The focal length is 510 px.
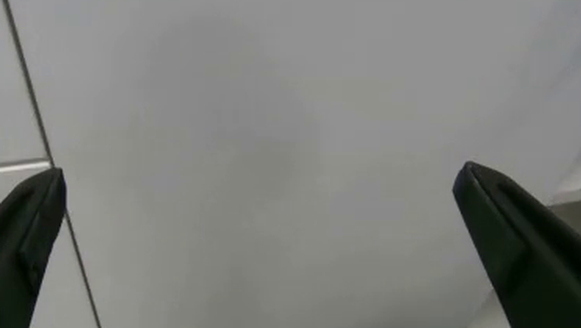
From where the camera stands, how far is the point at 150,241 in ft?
1.12

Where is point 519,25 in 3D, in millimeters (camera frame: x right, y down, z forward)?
(135, -82, 333)

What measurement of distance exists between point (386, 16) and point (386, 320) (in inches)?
13.09

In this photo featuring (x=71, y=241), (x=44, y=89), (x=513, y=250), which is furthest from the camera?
(x=71, y=241)

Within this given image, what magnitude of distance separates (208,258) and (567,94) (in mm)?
281

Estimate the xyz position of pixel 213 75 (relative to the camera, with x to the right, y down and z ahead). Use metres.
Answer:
(-0.043, -0.048, 0.282)

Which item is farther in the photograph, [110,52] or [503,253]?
[110,52]

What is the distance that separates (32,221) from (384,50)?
0.814 ft

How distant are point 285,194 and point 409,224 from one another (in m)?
0.13

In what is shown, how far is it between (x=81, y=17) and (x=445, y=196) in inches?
11.78

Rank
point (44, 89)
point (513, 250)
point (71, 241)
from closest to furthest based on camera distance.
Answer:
point (513, 250), point (44, 89), point (71, 241)

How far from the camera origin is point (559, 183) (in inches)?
18.15

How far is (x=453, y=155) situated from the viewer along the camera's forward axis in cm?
39.1

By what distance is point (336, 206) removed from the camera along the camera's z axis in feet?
1.26

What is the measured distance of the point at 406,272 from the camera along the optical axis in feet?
1.56

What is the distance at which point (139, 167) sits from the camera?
11.93 inches

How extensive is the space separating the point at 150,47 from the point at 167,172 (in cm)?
8.3

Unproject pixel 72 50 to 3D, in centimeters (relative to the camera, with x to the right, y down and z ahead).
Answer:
(-10.8, -5.6, 24.7)

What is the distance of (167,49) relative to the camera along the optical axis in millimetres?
264

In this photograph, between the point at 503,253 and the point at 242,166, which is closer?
the point at 503,253

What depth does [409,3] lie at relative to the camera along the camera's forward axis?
0.974ft

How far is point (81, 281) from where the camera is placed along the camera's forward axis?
1.134ft

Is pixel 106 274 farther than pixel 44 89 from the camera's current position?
Yes
